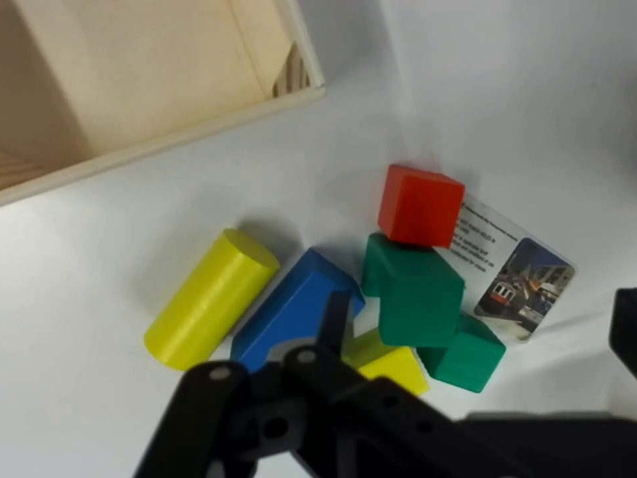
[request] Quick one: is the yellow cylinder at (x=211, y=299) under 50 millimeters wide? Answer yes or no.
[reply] Yes.
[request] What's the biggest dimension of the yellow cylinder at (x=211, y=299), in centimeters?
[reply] Approximately 6.4 centimeters.
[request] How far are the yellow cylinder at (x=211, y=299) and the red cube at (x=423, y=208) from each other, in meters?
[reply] Approximately 0.096 meters.
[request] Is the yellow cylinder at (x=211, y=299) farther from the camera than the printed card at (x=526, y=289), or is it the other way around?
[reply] The printed card.
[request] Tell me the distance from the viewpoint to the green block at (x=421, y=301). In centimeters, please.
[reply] Approximately 18.7 centimeters.
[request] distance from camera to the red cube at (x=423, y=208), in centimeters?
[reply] Approximately 21.0 centimeters.
